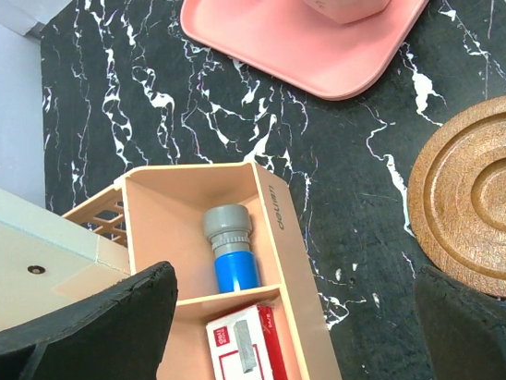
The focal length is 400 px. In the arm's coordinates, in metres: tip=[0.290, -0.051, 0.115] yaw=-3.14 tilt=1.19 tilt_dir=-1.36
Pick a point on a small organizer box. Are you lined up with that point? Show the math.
Small organizer box: pixel (145, 213)
Where the gripper would land, going straight down: (374, 296)
Offset right in the image ≈ -0.113 m
Offset up in the image ≈ 0.045 m
Image right, in the arm's axes = (cos(yaw), sin(yaw)) = (cos(-3.14), sin(-3.14)) = (-1.000, -0.002)
Image up, in the arm's axes = (-sin(yaw), cos(yaw)) = (0.002, -1.000)
Move = offset right · image right + offset up · image up = -0.113 · (-1.000, -0.002) + 0.045 · (0.002, -1.000) = (0.113, -0.045) m
Goal = tip + move = (0.290, -0.051) + (0.113, -0.045) = (0.403, -0.096) m
Distance to move = √(0.113² + (-0.045)²) = 0.122 m
Lined up (within 0.02 m)? 0.122 ≥ 0.02, so no
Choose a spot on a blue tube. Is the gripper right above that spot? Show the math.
Blue tube: pixel (234, 273)
Where the gripper would land, going straight down: (374, 296)
Offset right in the image ≈ -0.083 m
Offset up in the image ≈ 0.015 m
Image right, in the arm's axes = (cos(yaw), sin(yaw)) = (cos(-3.14), sin(-3.14)) = (-1.000, -0.002)
Image up, in the arm's axes = (-sin(yaw), cos(yaw)) = (0.002, -1.000)
Move = offset right · image right + offset up · image up = -0.083 · (-1.000, -0.002) + 0.015 · (0.002, -1.000) = (0.083, -0.015) m
Goal = tip + move = (0.290, -0.051) + (0.083, -0.015) = (0.373, -0.066) m
Distance to move = √(0.083² + (-0.015)²) = 0.084 m
Lined up (within 0.02 m)? 0.084 ≥ 0.02, so no
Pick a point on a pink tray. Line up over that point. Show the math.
Pink tray: pixel (325, 55)
Where the gripper would land, going straight down: (374, 296)
Offset right in the image ≈ -0.027 m
Offset up in the image ≈ 0.172 m
Image right, in the arm's axes = (cos(yaw), sin(yaw)) = (cos(-3.14), sin(-3.14)) = (-1.000, -0.002)
Image up, in the arm's axes = (-sin(yaw), cos(yaw)) = (0.002, -1.000)
Move = offset right · image right + offset up · image up = -0.027 · (-1.000, -0.002) + 0.172 · (0.002, -1.000) = (0.027, -0.172) m
Goal = tip + move = (0.290, -0.051) + (0.027, -0.172) = (0.317, -0.223) m
Distance to move = √(0.027² + (-0.172)²) = 0.174 m
Already lined up (within 0.02 m)? 0.174 ≥ 0.02, so no
